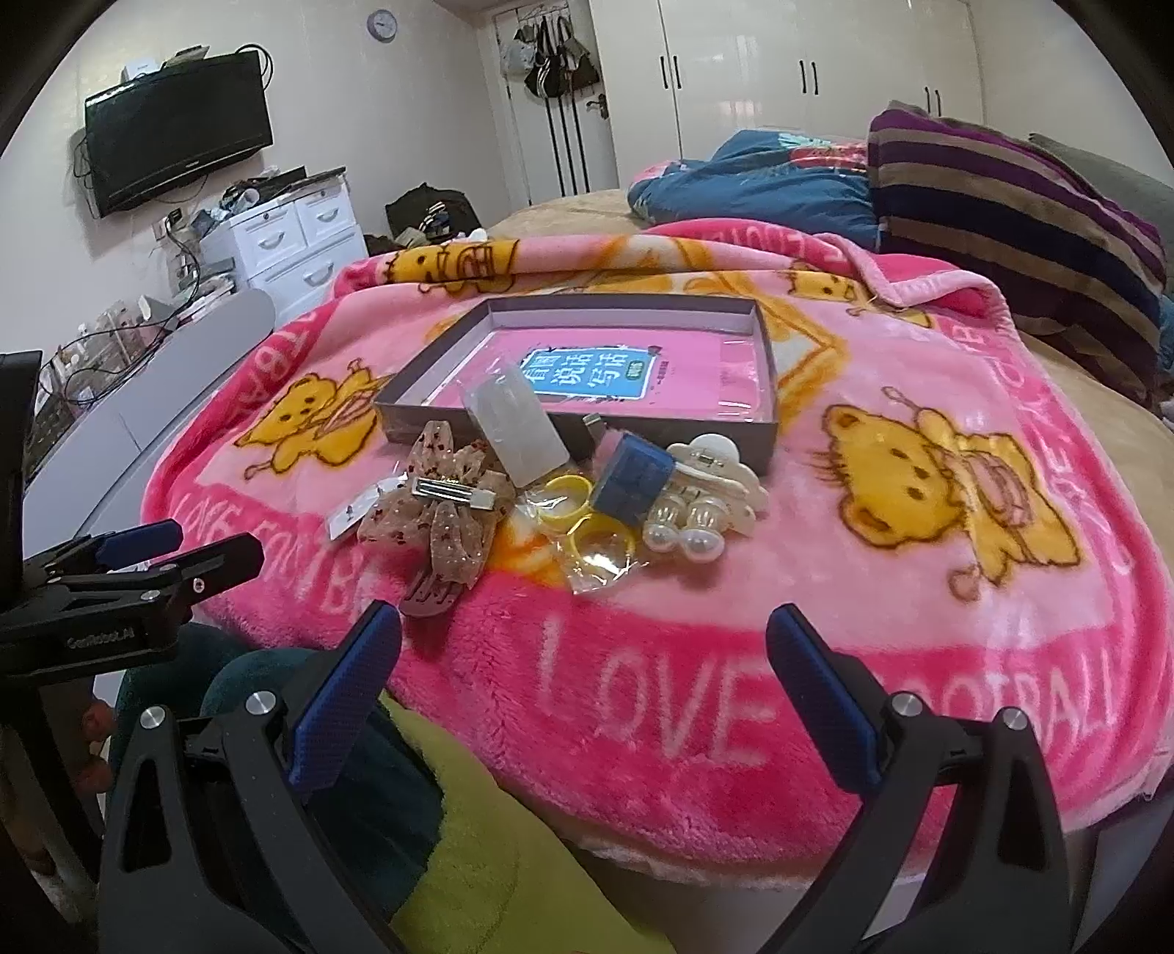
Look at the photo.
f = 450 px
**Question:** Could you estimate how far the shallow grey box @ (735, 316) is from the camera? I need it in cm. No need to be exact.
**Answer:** 43

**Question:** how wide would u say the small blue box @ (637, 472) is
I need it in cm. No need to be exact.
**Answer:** 3

